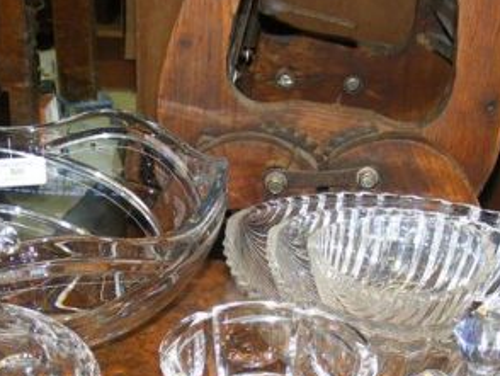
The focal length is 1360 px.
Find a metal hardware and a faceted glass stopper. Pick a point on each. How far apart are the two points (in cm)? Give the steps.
Metal hardware: at (322, 179), depth ≈ 104.0 cm
Faceted glass stopper: at (488, 332), depth ≈ 76.1 cm
Offset in the image plane ≈ 12.8 cm
Depth offset = 104.0 - 76.1 = 27.9 cm
Straight-line distance = √(offset in the image plane² + depth offset²) = √(12.8² + 27.9²) = 30.7 cm
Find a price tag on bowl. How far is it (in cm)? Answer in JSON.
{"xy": [21, 172], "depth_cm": 105.7}
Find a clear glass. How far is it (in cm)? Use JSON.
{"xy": [68, 220], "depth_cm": 106.3}
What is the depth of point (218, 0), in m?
1.02
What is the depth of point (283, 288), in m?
0.93
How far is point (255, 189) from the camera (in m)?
1.07
